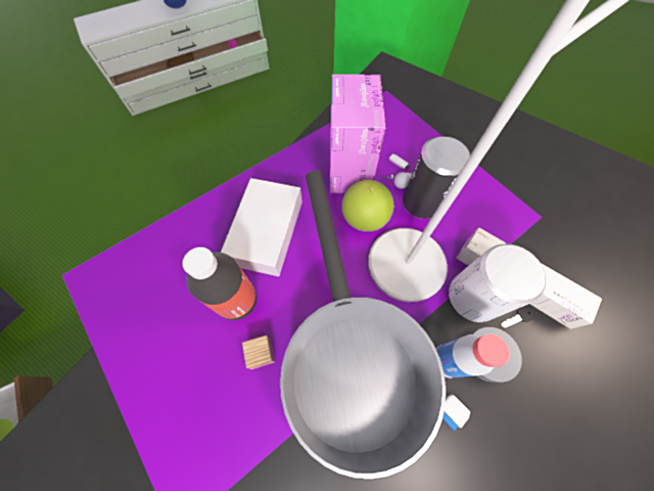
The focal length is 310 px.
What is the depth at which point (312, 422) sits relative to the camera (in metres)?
0.380

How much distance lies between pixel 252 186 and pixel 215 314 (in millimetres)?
201

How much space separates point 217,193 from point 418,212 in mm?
338

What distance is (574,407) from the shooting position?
392 mm

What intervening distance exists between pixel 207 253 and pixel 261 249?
0.124 meters

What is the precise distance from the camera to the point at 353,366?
1.338ft

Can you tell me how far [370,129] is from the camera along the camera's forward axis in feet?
1.309

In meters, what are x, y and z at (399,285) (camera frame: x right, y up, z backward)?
(0.104, -0.058, -0.445)

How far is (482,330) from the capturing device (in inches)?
16.30

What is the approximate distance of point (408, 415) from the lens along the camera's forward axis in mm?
384

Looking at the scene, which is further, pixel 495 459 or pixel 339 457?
pixel 495 459

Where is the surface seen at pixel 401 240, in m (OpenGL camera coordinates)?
(0.115, 0.007, -0.476)

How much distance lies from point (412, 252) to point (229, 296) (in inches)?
9.67

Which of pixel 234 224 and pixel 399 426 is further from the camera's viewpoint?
pixel 234 224

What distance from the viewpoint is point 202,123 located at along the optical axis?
73.09 inches

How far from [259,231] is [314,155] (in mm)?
199

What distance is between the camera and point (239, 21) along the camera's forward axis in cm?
174.0

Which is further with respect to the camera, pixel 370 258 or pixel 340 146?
pixel 370 258

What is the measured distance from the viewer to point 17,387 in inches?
30.81

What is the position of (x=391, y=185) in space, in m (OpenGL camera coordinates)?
(0.113, 0.104, -0.537)

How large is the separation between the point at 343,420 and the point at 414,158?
44.1 cm
